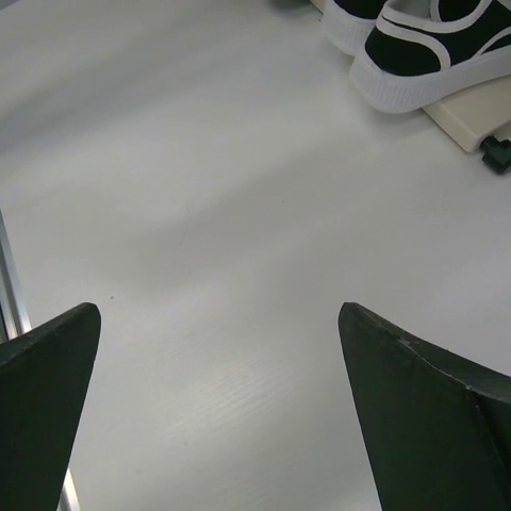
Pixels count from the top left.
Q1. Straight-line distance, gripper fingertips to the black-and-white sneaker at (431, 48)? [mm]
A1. The black-and-white sneaker at (431, 48) is 319 millimetres away.

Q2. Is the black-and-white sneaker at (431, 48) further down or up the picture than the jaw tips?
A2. The black-and-white sneaker at (431, 48) is further up in the picture.

